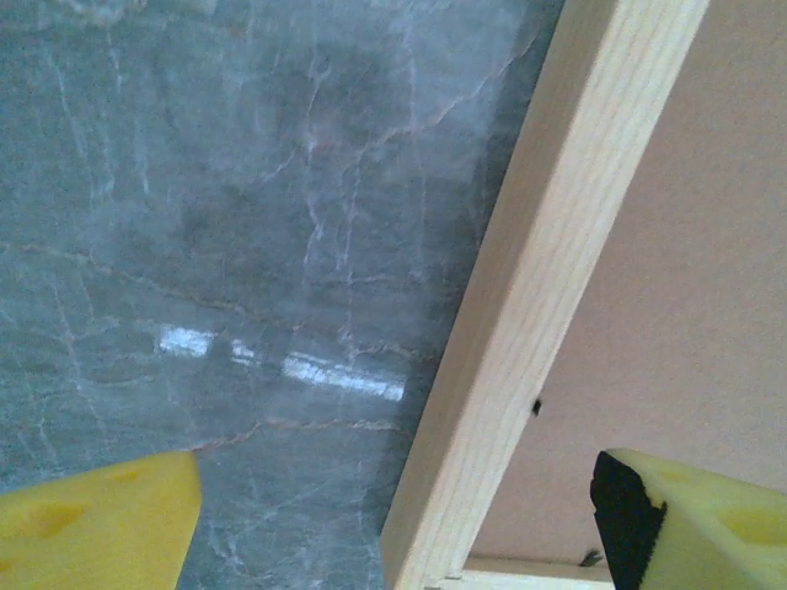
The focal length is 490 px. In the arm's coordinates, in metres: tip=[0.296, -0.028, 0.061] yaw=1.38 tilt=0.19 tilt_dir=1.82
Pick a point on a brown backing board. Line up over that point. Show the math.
Brown backing board: at (670, 368)
Going straight down, the gripper lands at: (365, 354)
Error right in the picture ≈ 0.099 m
Error up in the picture ≈ -0.015 m
Picture right, in the arm's axes = (cos(yaw), sin(yaw)) = (cos(1.38), sin(1.38)) = (0.190, 0.982)
Picture up, in the arm's axes = (-sin(yaw), cos(yaw)) = (-0.982, 0.190)
Move = error right × picture right + error up × picture up = 0.099 × (0.190, 0.982) + (-0.015) × (-0.982, 0.190) = (0.034, 0.094) m
Goal = tip + move = (0.296, -0.028) + (0.034, 0.094) = (0.330, 0.066) m
Distance to move = √(0.034² + 0.094²) = 0.100 m
Lined up to begin with (within 0.02 m)? 0.100 ≥ 0.02, so no
